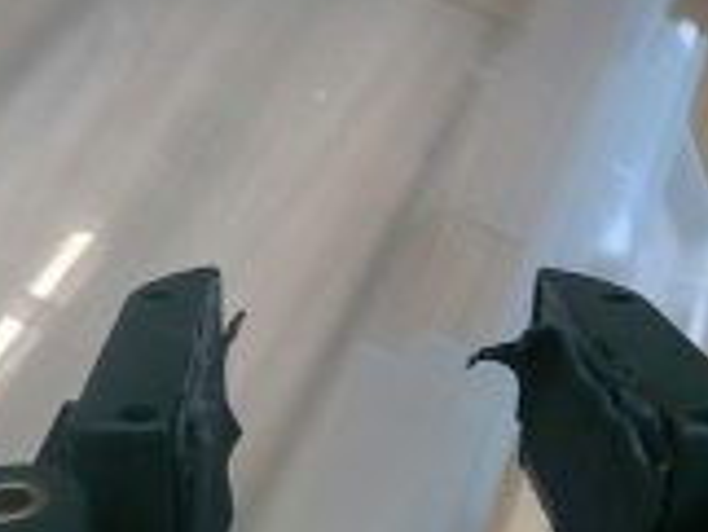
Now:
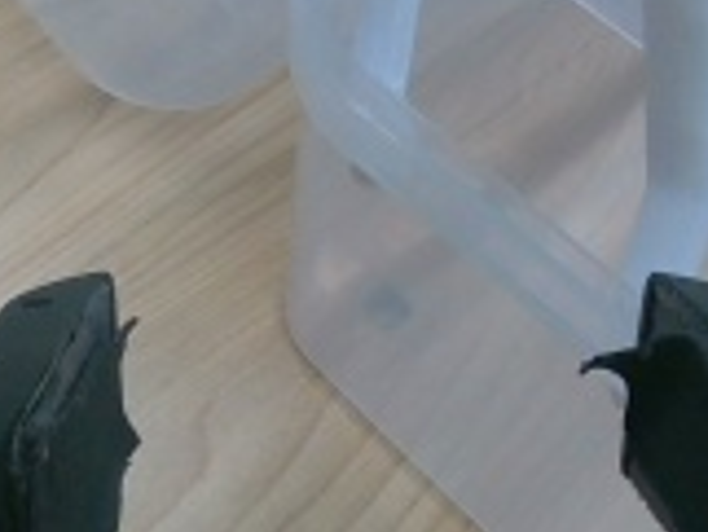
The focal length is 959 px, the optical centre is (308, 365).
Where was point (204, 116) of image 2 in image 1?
out of view
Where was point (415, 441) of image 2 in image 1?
out of view
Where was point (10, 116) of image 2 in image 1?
out of view
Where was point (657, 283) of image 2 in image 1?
on the gripper
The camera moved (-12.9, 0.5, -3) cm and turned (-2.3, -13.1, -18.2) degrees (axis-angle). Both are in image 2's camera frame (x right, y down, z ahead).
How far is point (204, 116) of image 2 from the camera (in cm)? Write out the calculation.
In image 1: out of view, so can't triangulate
Estimated depth ≈ 27.8 cm
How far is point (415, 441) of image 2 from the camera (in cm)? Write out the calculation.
In image 1: out of view, so can't triangulate
Estimated depth ≈ 23.2 cm
